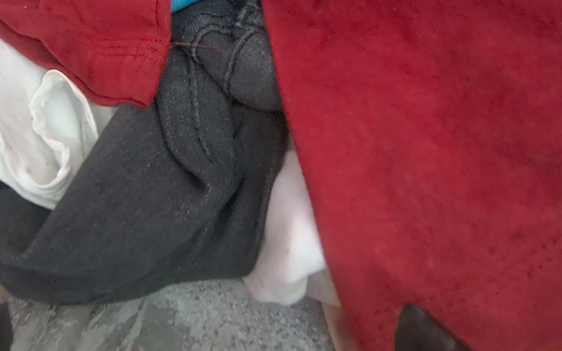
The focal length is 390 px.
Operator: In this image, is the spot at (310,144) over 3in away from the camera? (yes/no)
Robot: Yes.
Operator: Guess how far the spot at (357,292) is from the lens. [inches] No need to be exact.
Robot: The depth is 5in.
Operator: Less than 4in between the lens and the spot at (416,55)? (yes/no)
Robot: No.
